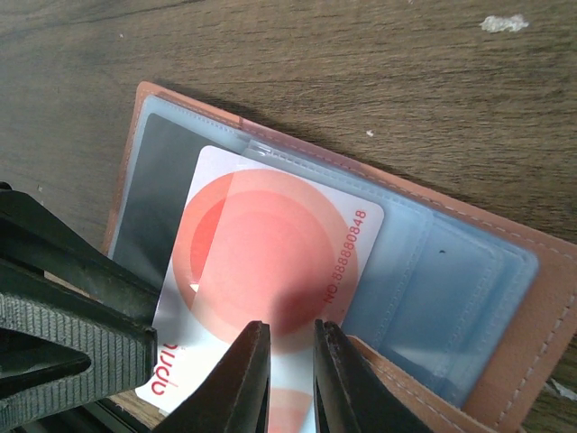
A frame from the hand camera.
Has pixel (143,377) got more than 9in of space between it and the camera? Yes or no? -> no
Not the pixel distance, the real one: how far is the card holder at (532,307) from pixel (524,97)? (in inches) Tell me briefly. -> Close to 1.9in.
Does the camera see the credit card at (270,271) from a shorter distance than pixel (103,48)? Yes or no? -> yes
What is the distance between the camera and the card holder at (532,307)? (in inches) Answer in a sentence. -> That's 3.0in.
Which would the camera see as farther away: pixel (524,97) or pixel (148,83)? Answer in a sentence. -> It would be pixel (148,83).
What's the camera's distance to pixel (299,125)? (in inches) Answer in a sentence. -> Its depth is about 4.4in.
